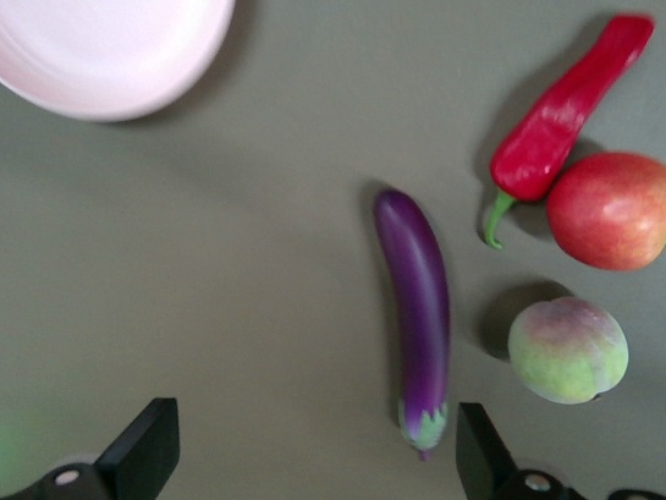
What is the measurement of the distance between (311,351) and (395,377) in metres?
0.076

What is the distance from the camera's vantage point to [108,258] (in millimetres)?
385

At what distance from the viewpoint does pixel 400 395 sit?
0.411 metres

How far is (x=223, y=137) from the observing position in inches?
13.65

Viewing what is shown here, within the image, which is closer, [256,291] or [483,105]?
[483,105]

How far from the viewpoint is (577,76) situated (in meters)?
0.294

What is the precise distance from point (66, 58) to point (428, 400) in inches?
14.20

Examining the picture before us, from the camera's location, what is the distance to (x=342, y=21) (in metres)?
0.316

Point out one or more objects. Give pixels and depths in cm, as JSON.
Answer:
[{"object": "purple eggplant", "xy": [416, 307], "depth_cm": 34.5}, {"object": "pink plate", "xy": [100, 26], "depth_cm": 31.6}]

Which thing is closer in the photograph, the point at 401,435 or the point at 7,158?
the point at 7,158

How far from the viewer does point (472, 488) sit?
131 millimetres

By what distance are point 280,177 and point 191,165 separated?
6.7cm

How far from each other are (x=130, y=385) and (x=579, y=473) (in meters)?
0.419

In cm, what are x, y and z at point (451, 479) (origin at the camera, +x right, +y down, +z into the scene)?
(11.2, 21.7, 44.2)

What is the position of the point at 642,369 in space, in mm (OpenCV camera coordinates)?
(261, 101, 389)

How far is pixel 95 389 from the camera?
0.430 m

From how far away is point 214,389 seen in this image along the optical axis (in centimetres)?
42.2

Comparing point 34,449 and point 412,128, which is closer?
point 412,128
